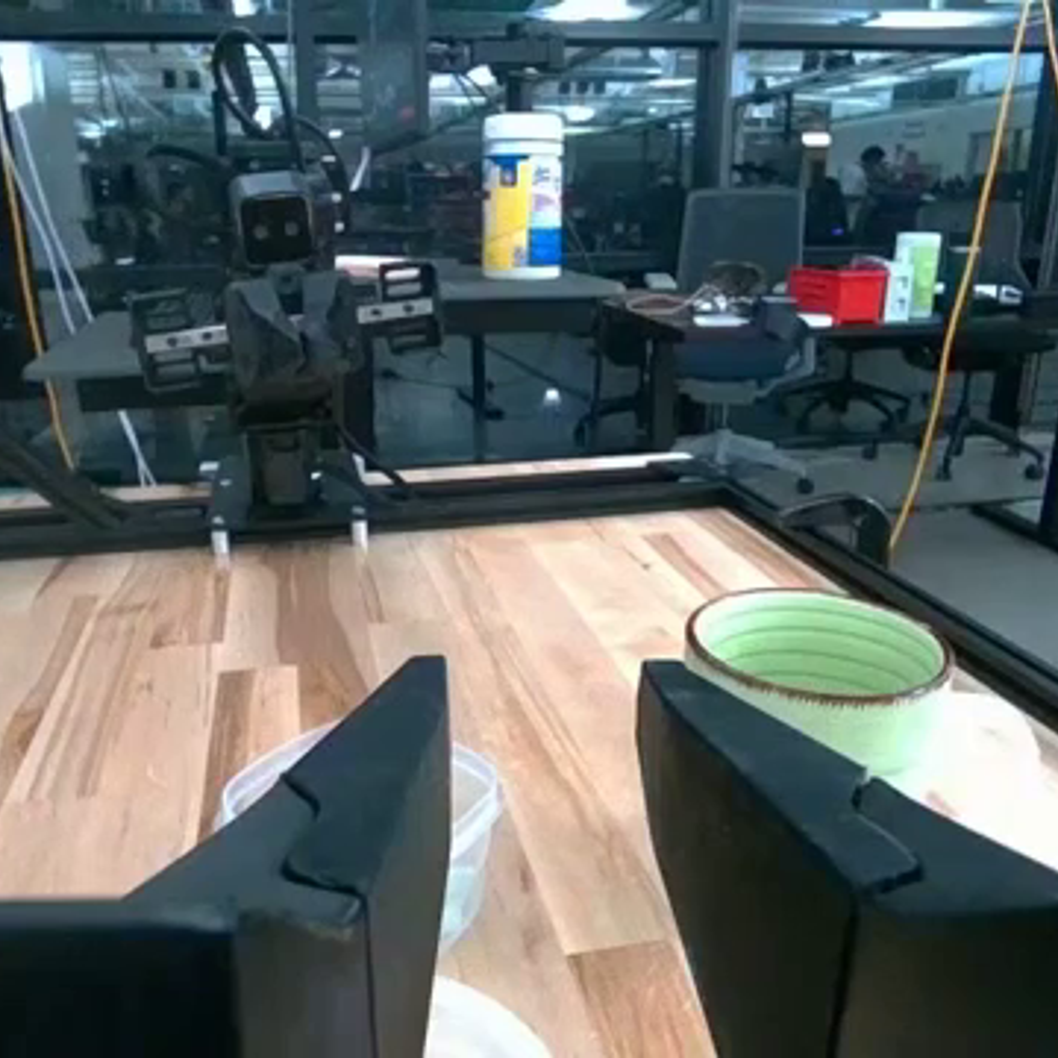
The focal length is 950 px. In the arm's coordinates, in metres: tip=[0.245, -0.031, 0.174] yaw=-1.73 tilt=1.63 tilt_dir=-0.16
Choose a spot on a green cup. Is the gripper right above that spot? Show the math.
Green cup: at (818, 656)
Where the gripper would land: below the image
Gap right in the image ~ 0.120 m
Gap up in the image ~ 0.235 m
Image right, in the arm's axes = (cos(yaw), sin(yaw)) = (cos(-1.73), sin(-1.73)) = (-0.159, -0.987)
Image up, in the arm's axes = (-sin(yaw), cos(yaw)) = (0.987, -0.159)
Move = gap right * image right + gap up * image up = 0.120 * (-0.159, -0.987) + 0.235 * (0.987, -0.159) = (0.213, -0.156) m
Target = tip + move = (0.245, -0.031) + (0.213, -0.156) = (0.458, -0.187) m
Distance to move = sqrt(0.213**2 + (-0.156)**2) = 0.264 m
Lined up (within 0.02 m)? 0.264 >= 0.02, so no
